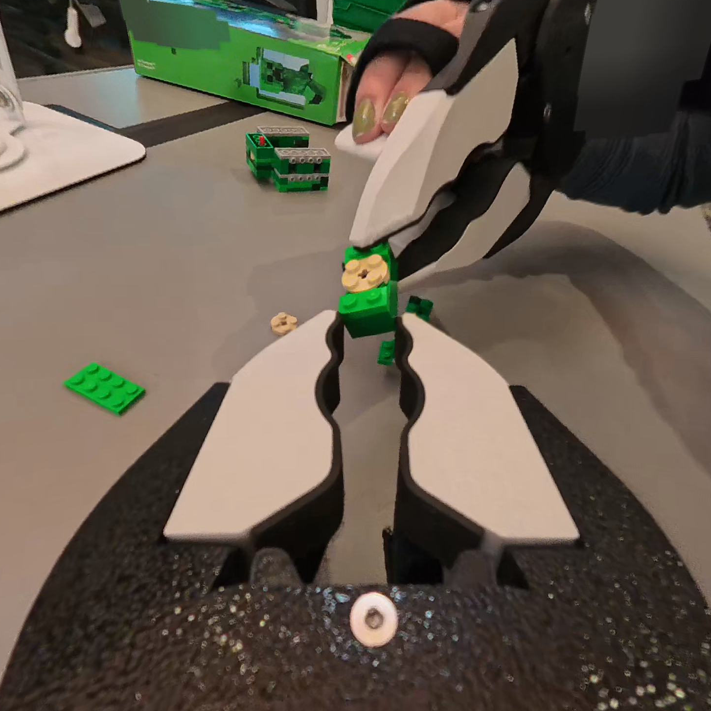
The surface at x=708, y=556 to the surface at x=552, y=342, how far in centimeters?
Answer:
14.1 cm
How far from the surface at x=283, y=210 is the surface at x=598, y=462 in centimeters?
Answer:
31.8 cm
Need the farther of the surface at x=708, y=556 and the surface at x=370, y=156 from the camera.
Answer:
the surface at x=708, y=556
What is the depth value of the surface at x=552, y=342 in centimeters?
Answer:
27.3 cm
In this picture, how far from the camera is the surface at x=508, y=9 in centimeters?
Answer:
12.7 cm
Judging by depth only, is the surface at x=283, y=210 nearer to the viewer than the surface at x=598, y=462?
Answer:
no
